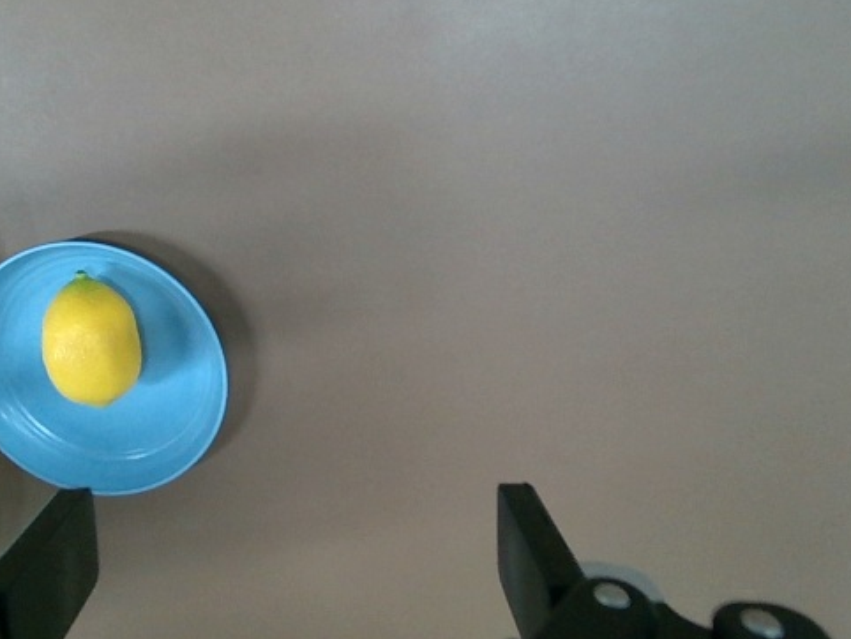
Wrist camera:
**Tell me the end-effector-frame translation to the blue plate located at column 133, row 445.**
14.5cm to the left, 13.1cm down and 34.0cm forward

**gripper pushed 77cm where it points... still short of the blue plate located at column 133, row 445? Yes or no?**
No

